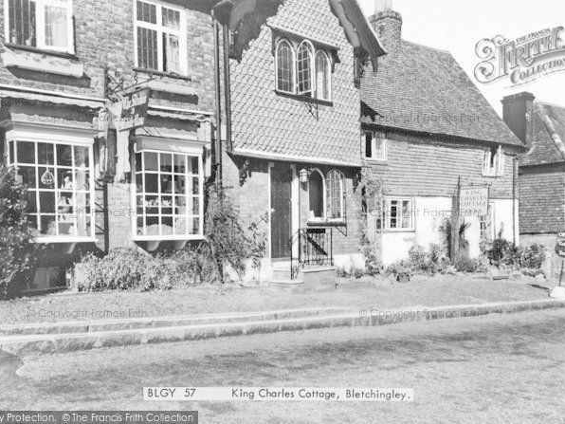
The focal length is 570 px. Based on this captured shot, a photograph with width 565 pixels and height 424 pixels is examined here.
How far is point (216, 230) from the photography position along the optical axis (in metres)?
13.1

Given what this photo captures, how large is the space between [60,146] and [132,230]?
2.25m

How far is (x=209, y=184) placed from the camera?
1349 centimetres

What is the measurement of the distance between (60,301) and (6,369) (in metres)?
3.57

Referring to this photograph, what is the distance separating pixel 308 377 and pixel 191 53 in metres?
9.04

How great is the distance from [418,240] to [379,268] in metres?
3.19

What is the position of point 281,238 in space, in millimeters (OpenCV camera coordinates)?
(-39, 702, 15049)

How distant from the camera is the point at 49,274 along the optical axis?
10841 millimetres

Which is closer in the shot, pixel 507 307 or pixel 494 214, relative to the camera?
pixel 507 307

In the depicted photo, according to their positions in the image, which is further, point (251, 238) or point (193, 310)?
point (251, 238)

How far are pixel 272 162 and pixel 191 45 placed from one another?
355 cm

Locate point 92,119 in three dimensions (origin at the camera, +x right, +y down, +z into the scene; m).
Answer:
(-3.74, -1.83, 11.14)

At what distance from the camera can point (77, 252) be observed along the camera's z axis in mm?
11115

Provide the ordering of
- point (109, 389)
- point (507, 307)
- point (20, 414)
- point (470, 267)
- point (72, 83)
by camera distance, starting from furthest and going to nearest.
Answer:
point (470, 267)
point (507, 307)
point (72, 83)
point (109, 389)
point (20, 414)

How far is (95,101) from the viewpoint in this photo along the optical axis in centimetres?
1136

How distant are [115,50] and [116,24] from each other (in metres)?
0.57

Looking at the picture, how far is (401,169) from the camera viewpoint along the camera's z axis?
64.1 feet

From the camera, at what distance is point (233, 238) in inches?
526

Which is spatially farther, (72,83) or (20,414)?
(72,83)

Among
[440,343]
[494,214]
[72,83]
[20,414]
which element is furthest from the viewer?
[494,214]

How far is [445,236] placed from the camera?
2071 cm

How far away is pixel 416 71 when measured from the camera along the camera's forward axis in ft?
76.2

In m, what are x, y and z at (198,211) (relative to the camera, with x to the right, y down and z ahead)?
(-1.93, -0.02, 13.05)
